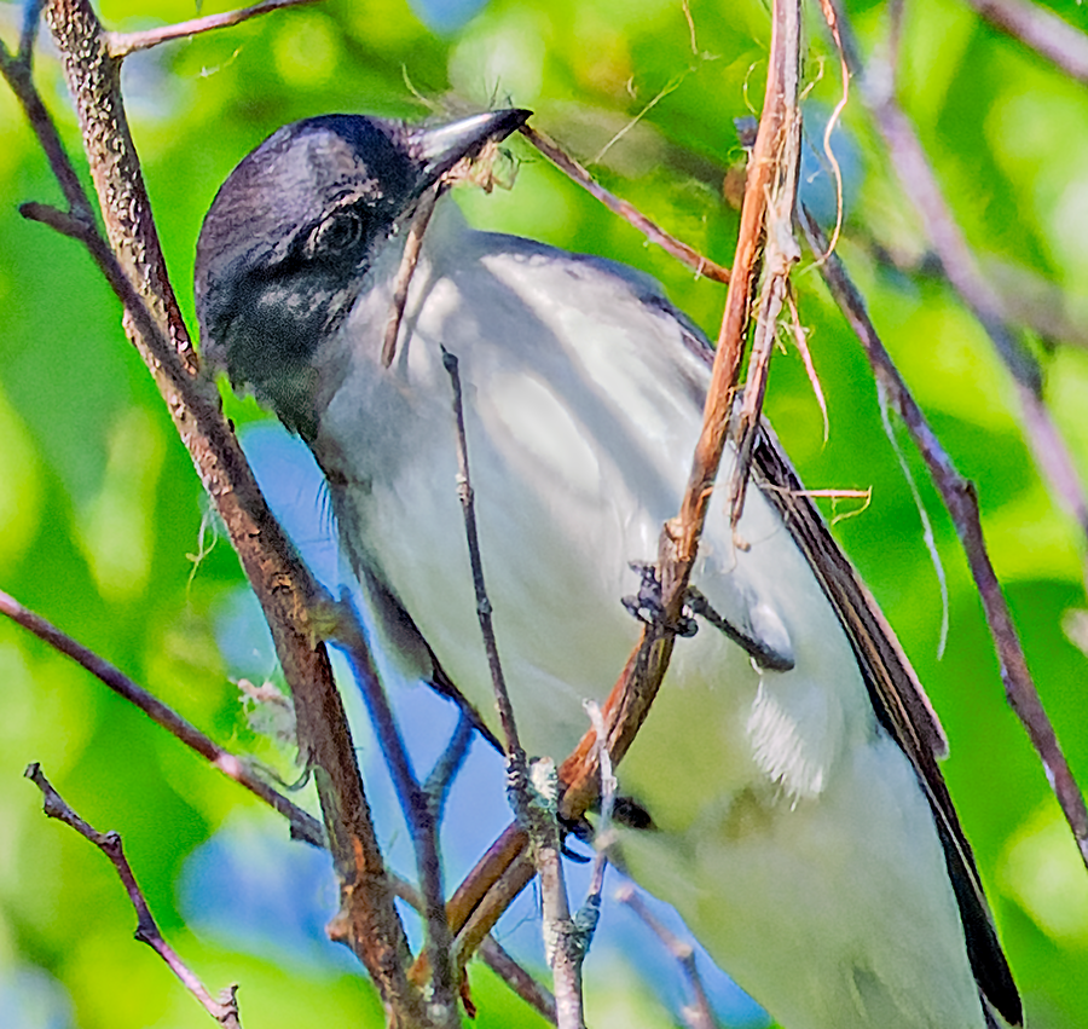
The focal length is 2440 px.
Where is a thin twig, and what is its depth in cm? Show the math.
Location: (479, 572)
Opposite edges: (443, 347), (515, 772)
Apparent size = √((515 - 443)² + (772 - 347)²) = 431 px
Real size ≈ 4.8 cm
Depth = focal length × real size / apparent size = 2440 × 4.8 / 431 = 27.2 cm
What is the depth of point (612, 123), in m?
0.365
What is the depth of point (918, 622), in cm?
36.5
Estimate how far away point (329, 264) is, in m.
0.353
